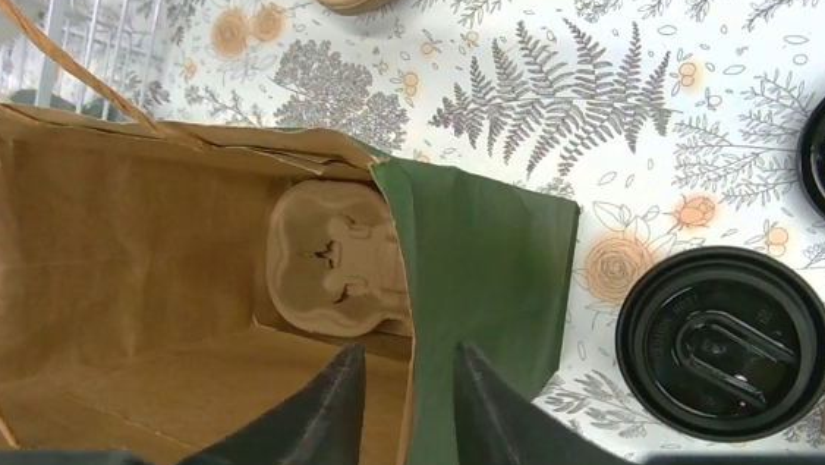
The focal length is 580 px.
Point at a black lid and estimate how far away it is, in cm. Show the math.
Location: (724, 336)
Edge pixels: (681, 431), (768, 257)
Apparent span = √((768 - 681)² + (431 - 257)²) = 195 px
Physical span ≈ 8.6 cm
Distance from the camera = focal length · physical span / apparent span = 580 · 8.6 / 195 = 25.6 cm
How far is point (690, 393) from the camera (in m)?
0.255
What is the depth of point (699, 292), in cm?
25.2
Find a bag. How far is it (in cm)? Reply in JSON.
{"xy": [82, 226], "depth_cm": 27.5}
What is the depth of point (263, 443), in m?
0.083
